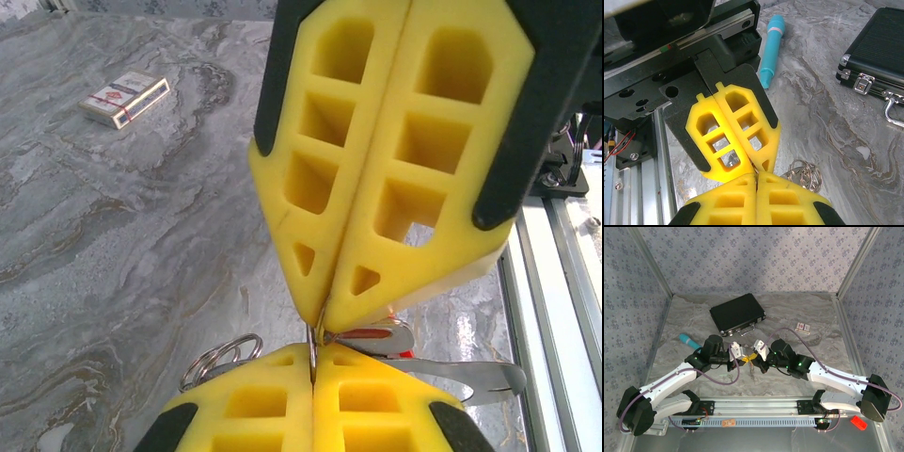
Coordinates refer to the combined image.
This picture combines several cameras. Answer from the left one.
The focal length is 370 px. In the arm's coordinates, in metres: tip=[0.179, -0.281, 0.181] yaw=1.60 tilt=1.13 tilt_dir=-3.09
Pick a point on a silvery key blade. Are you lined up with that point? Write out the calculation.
Silvery key blade: at (466, 377)
Spot straight below the gripper: (310, 365)
Error right in the image ≈ 0.047 m
Error up in the image ≈ 0.004 m
Image right, in the arm's axes = (cos(yaw), sin(yaw)) = (cos(1.60), sin(1.60)) = (-0.029, 1.000)
Image up, in the arm's axes = (-sin(yaw), cos(yaw)) = (-1.000, -0.029)
Move = error right * image right + error up * image up = 0.047 * (-0.029, 1.000) + 0.004 * (-1.000, -0.029) = (-0.005, 0.047) m
Goal = tip + move = (0.179, -0.281) + (-0.005, 0.047) = (0.174, -0.234) m
Distance to move = sqrt((-0.005)^2 + 0.047^2) = 0.047 m
Lined up (within 0.02 m)? 0.047 >= 0.02, so no
